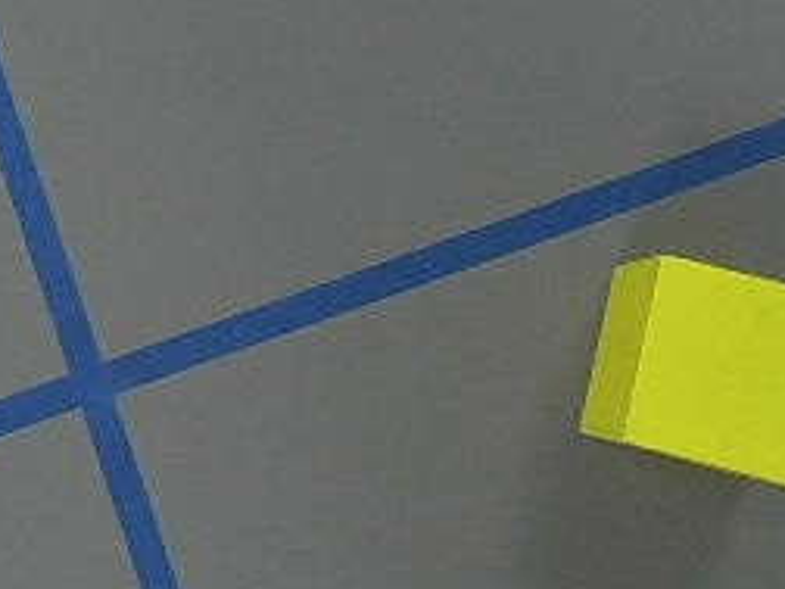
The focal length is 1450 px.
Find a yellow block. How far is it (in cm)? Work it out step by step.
Pixel: (721, 363)
Endpoints: (696, 459), (742, 275)
Span in the image = √((742 − 696)² + (459 − 275)²) = 190 px
Real span ≈ 4.8 cm
Distance = focal length × real span / span in the image = 1450 × 4.8 / 190 = 36.6 cm
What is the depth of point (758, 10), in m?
0.43
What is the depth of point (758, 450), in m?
0.36
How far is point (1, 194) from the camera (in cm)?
42.6
